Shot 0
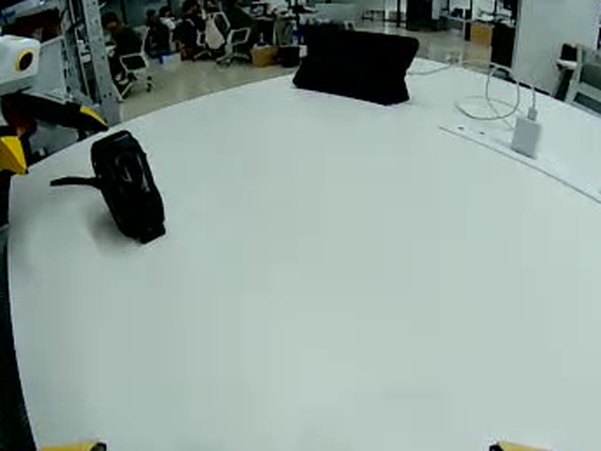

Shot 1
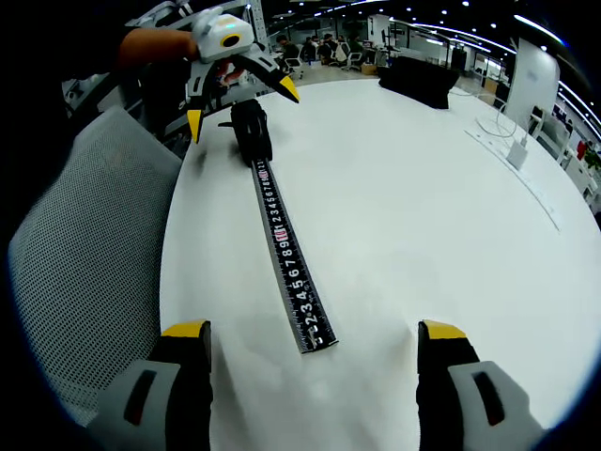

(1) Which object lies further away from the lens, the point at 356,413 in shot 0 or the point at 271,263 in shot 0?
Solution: the point at 271,263 in shot 0
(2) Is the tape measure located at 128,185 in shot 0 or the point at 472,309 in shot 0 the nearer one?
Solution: the point at 472,309 in shot 0
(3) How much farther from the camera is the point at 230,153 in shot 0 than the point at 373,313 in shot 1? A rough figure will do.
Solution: 32cm
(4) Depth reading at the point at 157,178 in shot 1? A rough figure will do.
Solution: 27cm
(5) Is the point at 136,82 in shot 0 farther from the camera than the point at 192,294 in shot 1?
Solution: yes
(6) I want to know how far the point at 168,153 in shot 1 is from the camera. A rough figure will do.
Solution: 30cm
